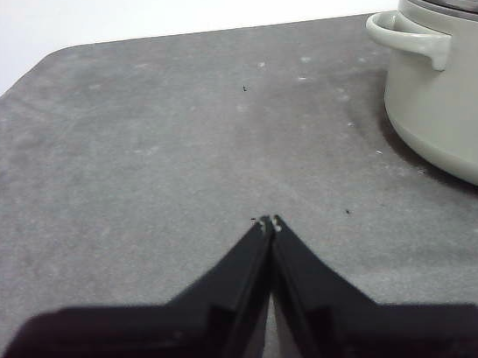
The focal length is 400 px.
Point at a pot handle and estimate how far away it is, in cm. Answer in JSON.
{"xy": [427, 42], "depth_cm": 26.6}
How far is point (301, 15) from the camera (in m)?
0.763
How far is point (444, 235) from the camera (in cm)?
27.7
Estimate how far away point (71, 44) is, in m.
0.736
